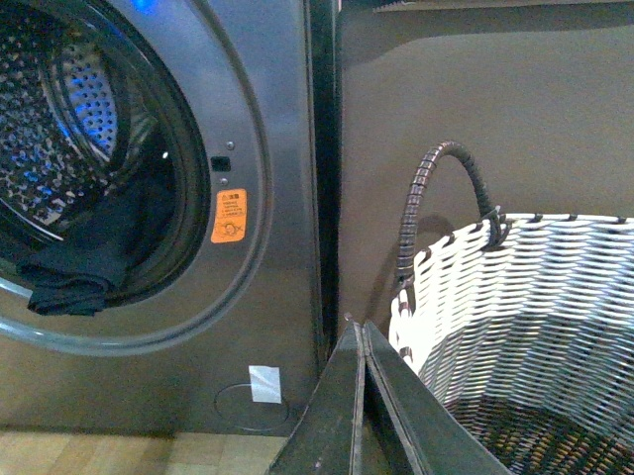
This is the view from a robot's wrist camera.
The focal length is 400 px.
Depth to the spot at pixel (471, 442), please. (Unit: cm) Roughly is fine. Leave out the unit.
6

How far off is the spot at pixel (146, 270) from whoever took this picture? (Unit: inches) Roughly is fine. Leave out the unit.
19

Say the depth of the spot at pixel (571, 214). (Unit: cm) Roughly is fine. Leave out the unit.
37

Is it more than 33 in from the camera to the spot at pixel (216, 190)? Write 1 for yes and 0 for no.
0

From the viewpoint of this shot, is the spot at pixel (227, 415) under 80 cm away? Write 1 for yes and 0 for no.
1

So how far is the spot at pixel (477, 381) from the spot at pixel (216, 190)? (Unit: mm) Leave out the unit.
393

